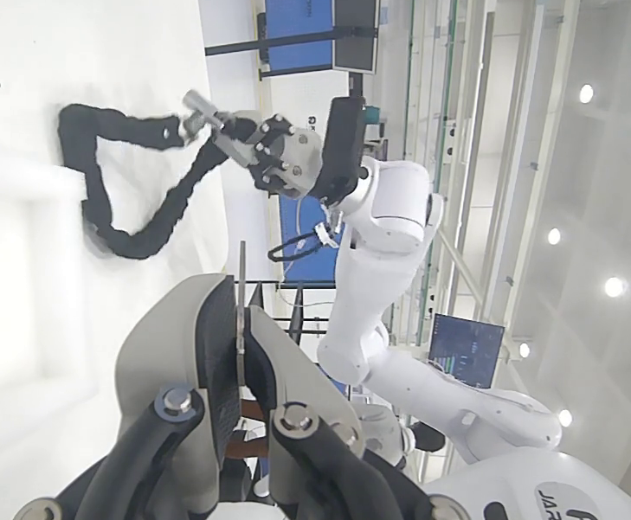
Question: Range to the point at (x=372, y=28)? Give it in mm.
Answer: 2279 millimeters

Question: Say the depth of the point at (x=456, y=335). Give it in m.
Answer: 4.39 meters

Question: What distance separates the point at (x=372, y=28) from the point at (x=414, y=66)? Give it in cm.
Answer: 306 centimeters

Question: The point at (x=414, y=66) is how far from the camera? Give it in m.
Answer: 5.06 meters

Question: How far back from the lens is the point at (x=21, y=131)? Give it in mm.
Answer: 271 millimeters

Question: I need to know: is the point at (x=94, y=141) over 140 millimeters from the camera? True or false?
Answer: True

